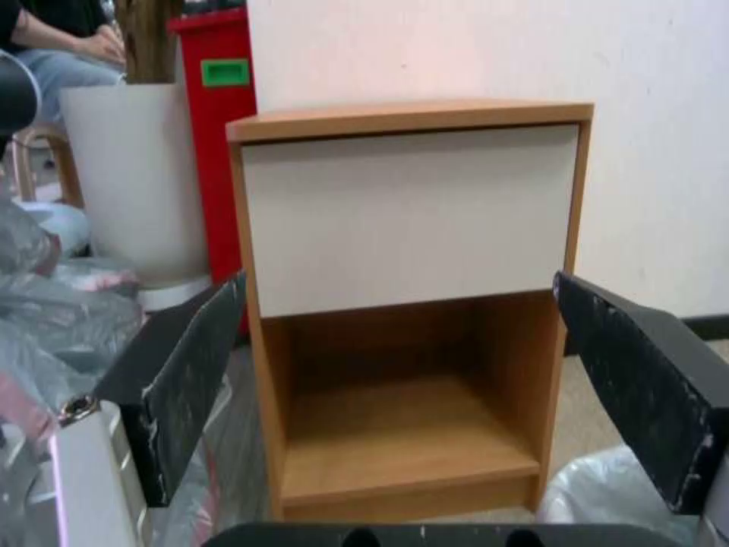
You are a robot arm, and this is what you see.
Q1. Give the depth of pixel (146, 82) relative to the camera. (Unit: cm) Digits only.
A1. 98.4

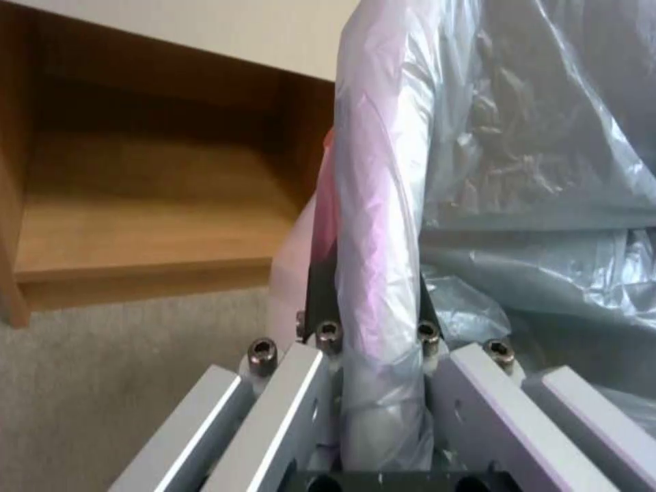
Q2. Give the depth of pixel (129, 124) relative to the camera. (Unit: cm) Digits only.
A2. 53.8

